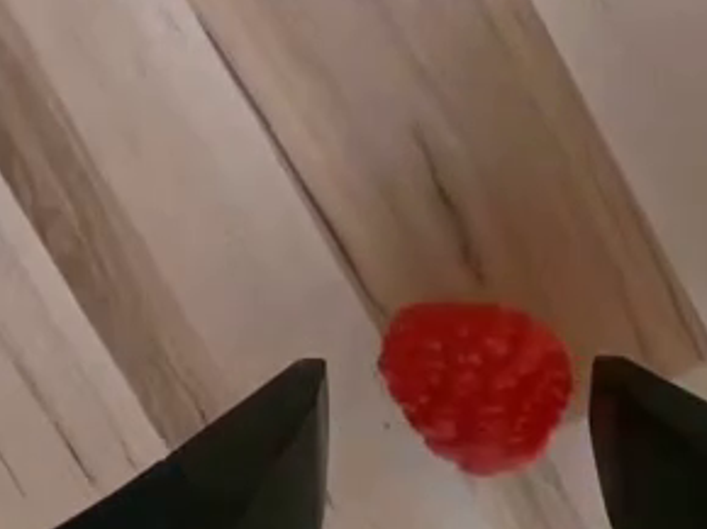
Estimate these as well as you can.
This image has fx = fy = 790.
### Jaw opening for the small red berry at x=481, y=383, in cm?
approximately 2.7 cm

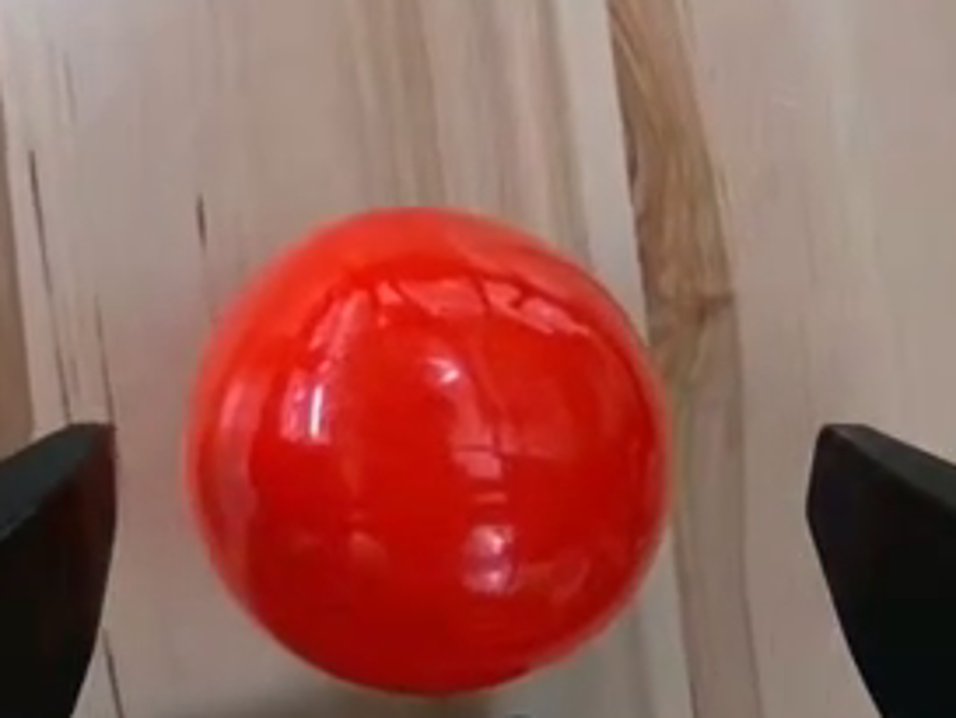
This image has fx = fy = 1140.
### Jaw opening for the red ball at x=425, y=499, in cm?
approximately 5.6 cm

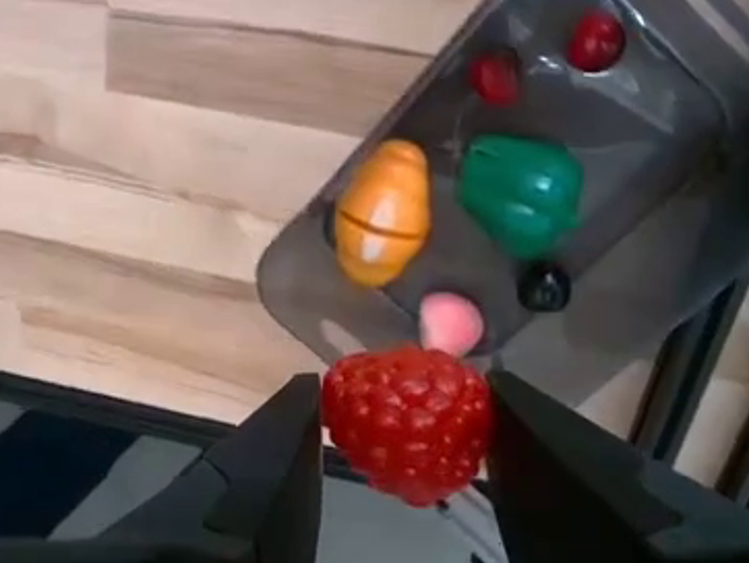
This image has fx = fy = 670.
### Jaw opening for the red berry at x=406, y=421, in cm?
approximately 2.7 cm

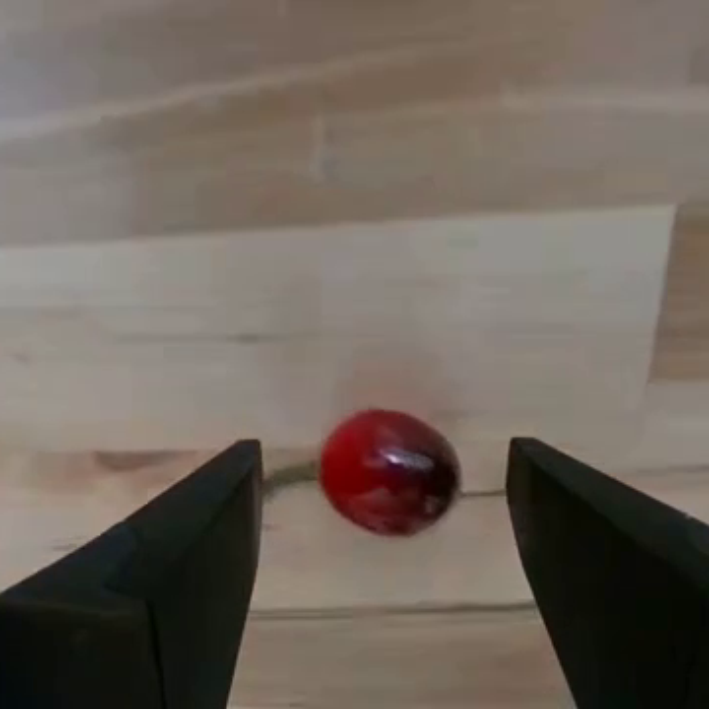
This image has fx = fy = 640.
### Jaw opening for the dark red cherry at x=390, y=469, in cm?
approximately 2.3 cm

